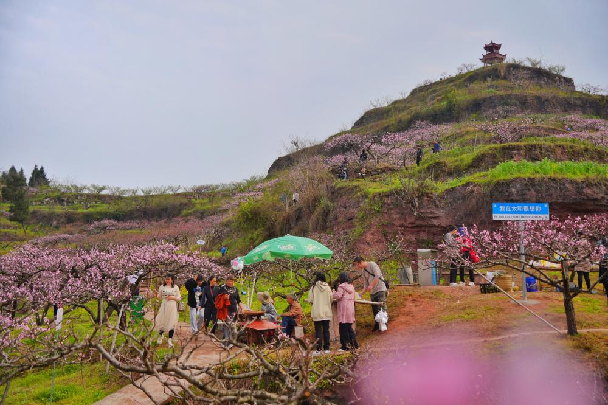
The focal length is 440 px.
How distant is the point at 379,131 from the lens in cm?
4800

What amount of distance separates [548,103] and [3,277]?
4559 centimetres

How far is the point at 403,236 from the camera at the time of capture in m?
18.5

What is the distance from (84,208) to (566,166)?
56501 millimetres

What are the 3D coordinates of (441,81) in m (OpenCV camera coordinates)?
(18.24, -15.99, 57.97)

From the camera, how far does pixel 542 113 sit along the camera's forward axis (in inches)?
1619

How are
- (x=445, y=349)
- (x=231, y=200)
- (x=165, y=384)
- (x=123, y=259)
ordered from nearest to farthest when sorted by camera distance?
(x=165, y=384) → (x=445, y=349) → (x=123, y=259) → (x=231, y=200)

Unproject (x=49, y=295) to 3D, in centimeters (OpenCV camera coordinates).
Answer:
(-578, 211, 994)

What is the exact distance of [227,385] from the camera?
7.15 metres

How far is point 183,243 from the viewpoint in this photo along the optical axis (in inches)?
1307

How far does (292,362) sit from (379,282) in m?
4.69

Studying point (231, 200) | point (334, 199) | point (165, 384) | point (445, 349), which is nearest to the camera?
point (165, 384)

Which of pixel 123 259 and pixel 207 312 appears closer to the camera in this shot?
pixel 207 312

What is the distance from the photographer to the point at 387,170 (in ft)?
85.1

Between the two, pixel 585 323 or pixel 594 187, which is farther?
pixel 594 187

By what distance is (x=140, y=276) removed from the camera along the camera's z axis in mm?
9586

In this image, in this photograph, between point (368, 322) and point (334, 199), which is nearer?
point (368, 322)

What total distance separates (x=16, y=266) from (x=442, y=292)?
1149 centimetres

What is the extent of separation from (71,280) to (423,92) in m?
53.3

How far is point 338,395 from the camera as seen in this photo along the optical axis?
6926mm

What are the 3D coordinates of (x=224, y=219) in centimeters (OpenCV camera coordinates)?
(-690, 144, 3775)

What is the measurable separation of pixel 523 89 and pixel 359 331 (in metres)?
44.7

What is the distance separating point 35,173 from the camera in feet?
235
